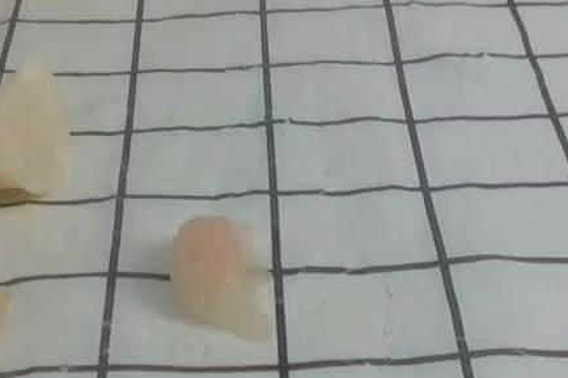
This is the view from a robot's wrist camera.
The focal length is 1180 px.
With the gripper opened to 70mm, will the dumpling near (216, 275) fit between the fingers? Yes
From where this photo was taken, how far away is the dumpling near (216, 275)? About 335mm
